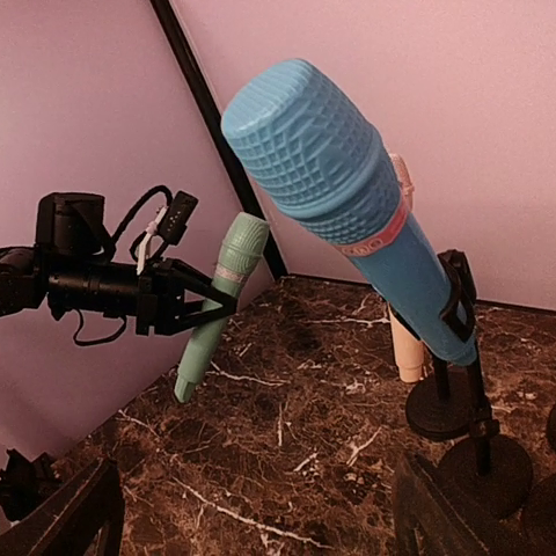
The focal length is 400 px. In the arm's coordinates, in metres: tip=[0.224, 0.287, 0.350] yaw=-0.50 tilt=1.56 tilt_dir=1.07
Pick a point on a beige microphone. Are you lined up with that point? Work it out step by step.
Beige microphone: at (404, 352)
Where the gripper would land if lowered straight down: below the image
Offset right in the image ~ 0.087 m
Offset up in the image ~ 0.248 m
Image right, in the arm's axes = (cos(yaw), sin(yaw)) = (cos(-0.50), sin(-0.50)) = (0.878, -0.479)
Image up, in the arm's axes = (-sin(yaw), cos(yaw)) = (0.479, 0.878)
Move = offset right * image right + offset up * image up = 0.087 * (0.878, -0.479) + 0.248 * (0.479, 0.878) = (0.195, 0.176) m
Target = tip + move = (0.224, 0.287) + (0.195, 0.176) = (0.419, 0.463) m
Distance to move = sqrt(0.195**2 + 0.176**2) = 0.263 m
Lined up (within 0.02 m)? 0.263 >= 0.02, so no
